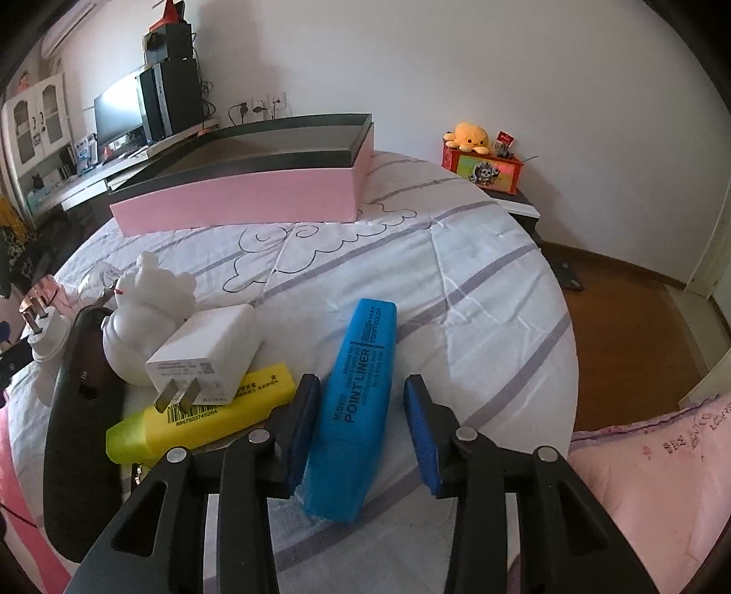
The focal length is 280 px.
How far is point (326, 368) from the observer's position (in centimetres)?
12.3

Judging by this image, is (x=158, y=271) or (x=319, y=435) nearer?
(x=319, y=435)

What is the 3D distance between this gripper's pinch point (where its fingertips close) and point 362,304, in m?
0.04

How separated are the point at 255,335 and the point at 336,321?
0.136 feet

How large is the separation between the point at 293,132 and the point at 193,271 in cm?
29.6

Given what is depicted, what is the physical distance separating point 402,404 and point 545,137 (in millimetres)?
1488

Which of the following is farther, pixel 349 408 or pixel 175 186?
pixel 175 186

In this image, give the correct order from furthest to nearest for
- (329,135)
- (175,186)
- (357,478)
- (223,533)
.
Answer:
1. (329,135)
2. (175,186)
3. (357,478)
4. (223,533)

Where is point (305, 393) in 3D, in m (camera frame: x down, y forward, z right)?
(0.029, 0.097, -0.019)

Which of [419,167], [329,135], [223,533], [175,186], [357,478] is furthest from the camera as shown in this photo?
[329,135]

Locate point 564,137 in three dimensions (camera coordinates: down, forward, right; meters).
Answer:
(-0.862, 0.898, 1.005)

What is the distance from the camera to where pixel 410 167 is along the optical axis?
304mm

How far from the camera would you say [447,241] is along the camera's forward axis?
0.19 meters

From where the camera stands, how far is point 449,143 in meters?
0.93

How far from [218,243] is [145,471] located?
17.5 centimetres

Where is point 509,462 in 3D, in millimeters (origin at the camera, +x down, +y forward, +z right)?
(44, 65, 44)

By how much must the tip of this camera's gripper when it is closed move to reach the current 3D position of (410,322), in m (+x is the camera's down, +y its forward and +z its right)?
(-0.032, 0.011, 0.025)

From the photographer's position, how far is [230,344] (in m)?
0.10

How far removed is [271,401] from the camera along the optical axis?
10.6 centimetres

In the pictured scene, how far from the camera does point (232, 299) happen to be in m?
0.16

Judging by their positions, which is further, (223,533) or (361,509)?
(361,509)

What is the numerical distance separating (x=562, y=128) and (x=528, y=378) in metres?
1.50

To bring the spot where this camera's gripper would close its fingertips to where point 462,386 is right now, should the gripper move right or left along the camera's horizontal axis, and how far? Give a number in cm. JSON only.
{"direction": "right", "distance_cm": 4.4}

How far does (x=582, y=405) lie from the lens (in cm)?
77.7

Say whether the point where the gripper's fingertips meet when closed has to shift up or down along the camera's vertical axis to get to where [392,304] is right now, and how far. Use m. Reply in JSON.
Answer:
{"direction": "up", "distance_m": 0.041}

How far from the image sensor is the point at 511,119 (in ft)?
3.02

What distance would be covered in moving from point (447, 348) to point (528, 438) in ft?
0.19
